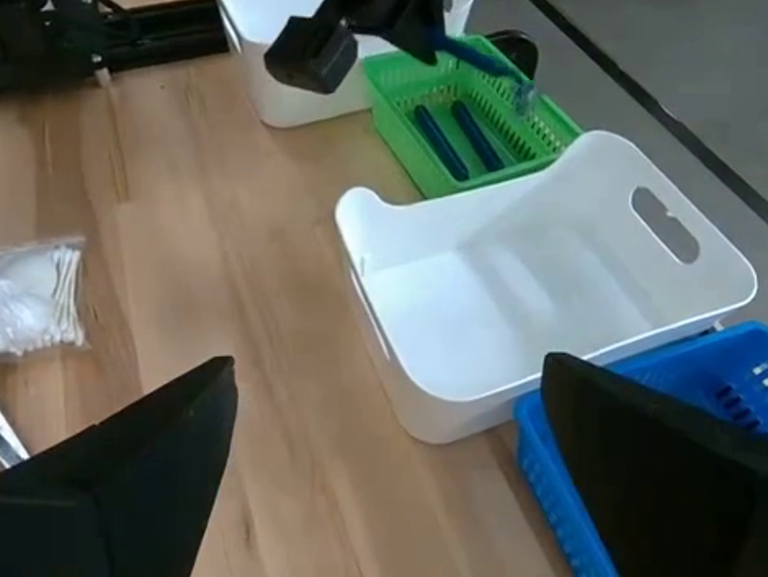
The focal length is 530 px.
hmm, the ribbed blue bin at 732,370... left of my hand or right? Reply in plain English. I'd say right.
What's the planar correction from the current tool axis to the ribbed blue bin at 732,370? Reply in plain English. You'd move 0.202 meters right and 0.093 meters down.
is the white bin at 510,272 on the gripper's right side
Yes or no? yes
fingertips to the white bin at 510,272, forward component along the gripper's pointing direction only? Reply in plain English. 0.247 meters ahead.
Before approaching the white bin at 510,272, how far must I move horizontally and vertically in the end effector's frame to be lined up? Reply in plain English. It's 0.099 meters right and 0.066 meters down in the gripper's frame.
